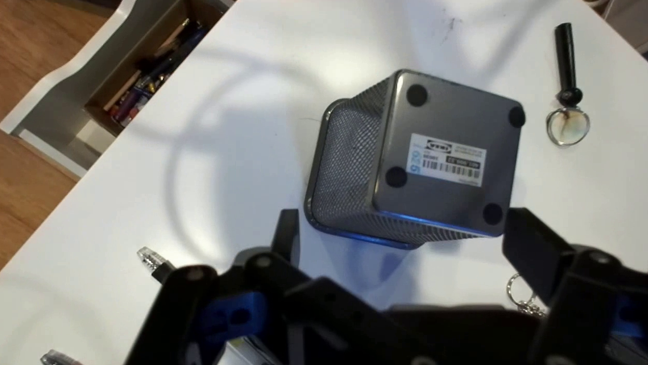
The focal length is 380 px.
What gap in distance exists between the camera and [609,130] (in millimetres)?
321

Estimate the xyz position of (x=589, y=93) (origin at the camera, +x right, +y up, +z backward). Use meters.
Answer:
(0.225, 0.075, -0.320)

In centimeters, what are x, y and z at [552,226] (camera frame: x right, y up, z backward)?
(18.5, -3.6, -30.5)

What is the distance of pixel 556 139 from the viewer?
30.9cm

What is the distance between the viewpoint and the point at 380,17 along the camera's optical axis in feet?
0.951

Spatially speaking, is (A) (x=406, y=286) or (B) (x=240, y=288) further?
(A) (x=406, y=286)

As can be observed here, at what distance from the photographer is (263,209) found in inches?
10.37

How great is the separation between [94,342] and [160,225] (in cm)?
8.1

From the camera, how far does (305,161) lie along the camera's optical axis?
0.271 m

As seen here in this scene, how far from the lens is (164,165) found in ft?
0.838

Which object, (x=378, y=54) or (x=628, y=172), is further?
(x=628, y=172)

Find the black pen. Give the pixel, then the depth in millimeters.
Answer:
(153, 261), 245 millimeters

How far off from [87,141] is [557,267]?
671 mm

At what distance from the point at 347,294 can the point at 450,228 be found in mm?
93

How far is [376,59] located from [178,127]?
0.497ft

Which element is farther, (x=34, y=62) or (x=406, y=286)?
(x=34, y=62)

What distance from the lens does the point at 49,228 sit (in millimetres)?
241

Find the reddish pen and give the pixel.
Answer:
(60, 360)

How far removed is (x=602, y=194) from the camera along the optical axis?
0.315 metres
